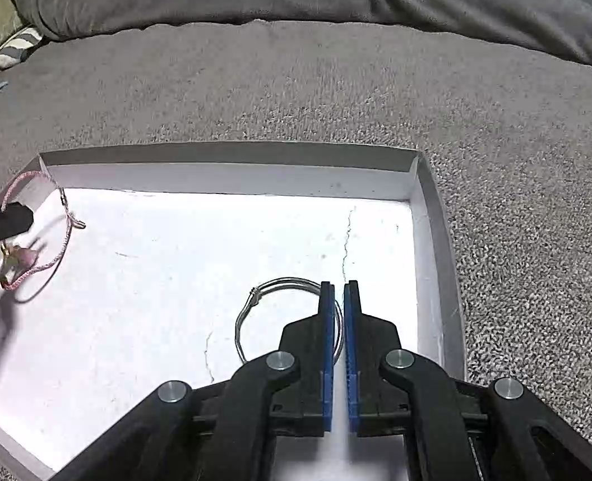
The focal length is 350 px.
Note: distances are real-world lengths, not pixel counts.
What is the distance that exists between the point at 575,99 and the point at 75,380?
509 millimetres

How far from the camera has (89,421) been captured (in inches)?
4.75

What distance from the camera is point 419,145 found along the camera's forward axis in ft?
0.76

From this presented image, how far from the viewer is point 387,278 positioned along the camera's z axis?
15.6 centimetres

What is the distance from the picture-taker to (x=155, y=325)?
0.504ft

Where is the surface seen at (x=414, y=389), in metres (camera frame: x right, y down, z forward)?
(0.026, 0.035, 0.071)

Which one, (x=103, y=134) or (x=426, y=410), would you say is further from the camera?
(x=103, y=134)

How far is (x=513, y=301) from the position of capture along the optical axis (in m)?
0.14

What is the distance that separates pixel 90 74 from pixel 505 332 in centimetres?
60.0

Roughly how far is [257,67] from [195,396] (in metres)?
0.36

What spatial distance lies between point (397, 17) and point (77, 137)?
0.48 meters

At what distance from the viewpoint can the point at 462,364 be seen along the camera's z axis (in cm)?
9.4

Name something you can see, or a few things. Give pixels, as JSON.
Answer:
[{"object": "wire ring", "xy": [250, 313]}]

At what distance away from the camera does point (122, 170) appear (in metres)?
0.21

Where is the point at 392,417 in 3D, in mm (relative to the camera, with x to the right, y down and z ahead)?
(20, 40, 68)

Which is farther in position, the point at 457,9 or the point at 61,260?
the point at 457,9

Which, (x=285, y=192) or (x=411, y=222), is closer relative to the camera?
(x=411, y=222)

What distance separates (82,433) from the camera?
0.381 feet
